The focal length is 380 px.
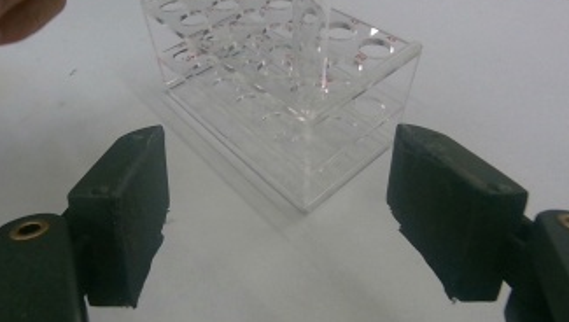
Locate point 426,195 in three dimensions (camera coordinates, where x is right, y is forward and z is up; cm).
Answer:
(3.2, 9.1, -0.8)

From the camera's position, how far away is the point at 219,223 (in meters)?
0.212

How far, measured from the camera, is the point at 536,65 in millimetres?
299

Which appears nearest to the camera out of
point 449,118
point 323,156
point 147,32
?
point 323,156

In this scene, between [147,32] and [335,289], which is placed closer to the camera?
[335,289]

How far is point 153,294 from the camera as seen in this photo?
185 mm

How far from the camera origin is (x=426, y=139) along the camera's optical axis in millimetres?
95

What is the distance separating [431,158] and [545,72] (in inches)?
10.47

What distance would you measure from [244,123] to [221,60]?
1.70 inches

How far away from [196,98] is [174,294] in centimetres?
14.6

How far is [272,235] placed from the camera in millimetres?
207

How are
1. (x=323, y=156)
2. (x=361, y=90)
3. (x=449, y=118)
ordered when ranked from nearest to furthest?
(x=361, y=90) → (x=323, y=156) → (x=449, y=118)

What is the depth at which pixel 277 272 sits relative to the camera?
0.194m

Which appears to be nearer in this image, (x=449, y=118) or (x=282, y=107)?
(x=282, y=107)

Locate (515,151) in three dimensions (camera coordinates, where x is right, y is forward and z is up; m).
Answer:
(0.141, 0.245, 0.006)

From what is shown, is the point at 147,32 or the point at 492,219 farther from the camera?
the point at 147,32

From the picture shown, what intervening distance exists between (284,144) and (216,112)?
76 mm

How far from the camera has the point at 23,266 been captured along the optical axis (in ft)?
0.188

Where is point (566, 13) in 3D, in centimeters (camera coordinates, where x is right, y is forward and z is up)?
(23.9, 34.4, 12.7)

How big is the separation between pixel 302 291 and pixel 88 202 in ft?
0.459

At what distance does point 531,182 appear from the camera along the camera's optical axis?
22.9cm

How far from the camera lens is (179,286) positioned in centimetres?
18.9

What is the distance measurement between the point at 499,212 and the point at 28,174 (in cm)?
26.3
